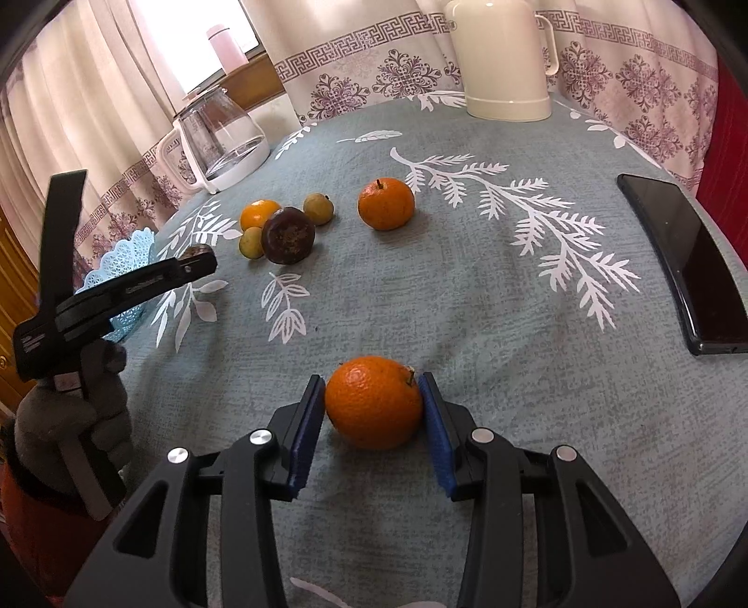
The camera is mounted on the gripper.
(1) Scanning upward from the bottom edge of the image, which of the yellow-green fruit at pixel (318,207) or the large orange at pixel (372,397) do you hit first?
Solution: The large orange.
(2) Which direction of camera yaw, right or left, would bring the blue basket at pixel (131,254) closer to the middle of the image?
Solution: Left.
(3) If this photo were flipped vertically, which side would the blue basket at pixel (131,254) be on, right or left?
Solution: Left.
